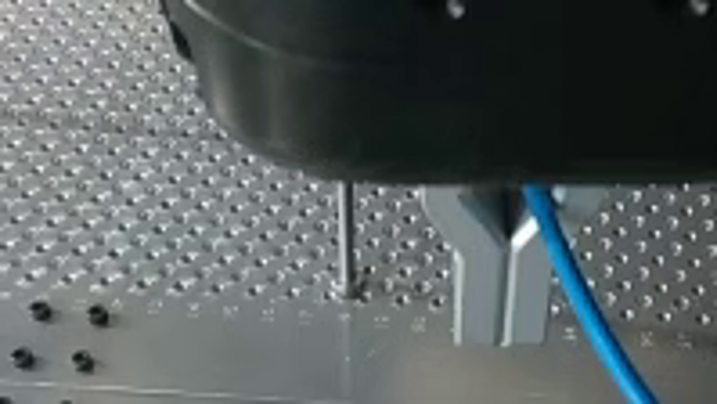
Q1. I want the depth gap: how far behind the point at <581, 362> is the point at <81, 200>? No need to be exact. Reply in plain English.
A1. 9 cm behind.

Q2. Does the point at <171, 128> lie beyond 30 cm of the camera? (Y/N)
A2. Y.

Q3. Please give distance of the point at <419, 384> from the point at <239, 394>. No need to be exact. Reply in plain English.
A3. Roughly 9 cm.

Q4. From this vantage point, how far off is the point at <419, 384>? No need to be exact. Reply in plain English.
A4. Approximately 55 cm.

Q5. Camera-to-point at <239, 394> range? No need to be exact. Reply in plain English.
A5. Its depth is about 54 cm.

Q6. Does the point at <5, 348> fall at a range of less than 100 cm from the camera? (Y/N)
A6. Y.

